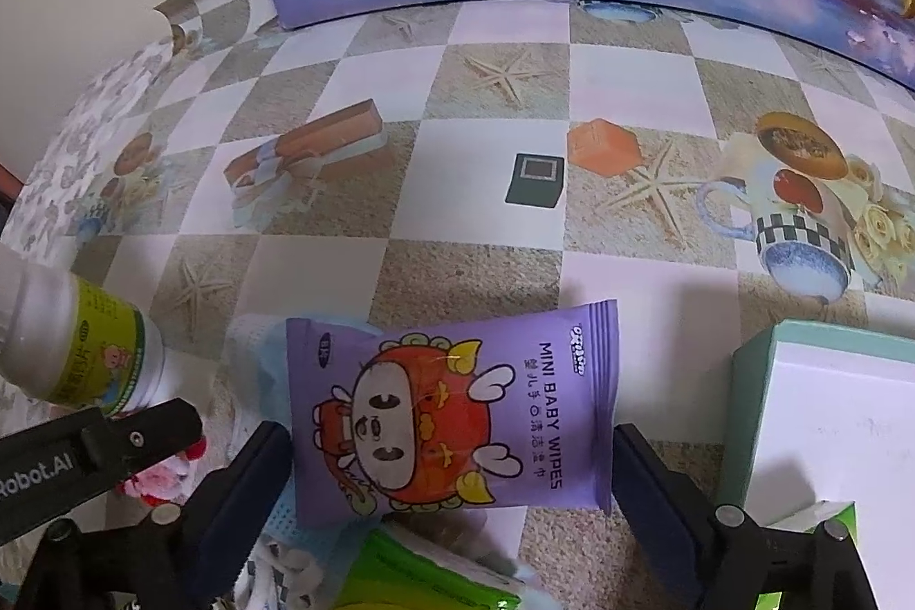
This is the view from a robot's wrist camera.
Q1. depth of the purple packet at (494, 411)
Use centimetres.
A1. The depth is 10.6 cm.

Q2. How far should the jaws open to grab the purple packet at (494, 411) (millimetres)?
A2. roughly 49 mm

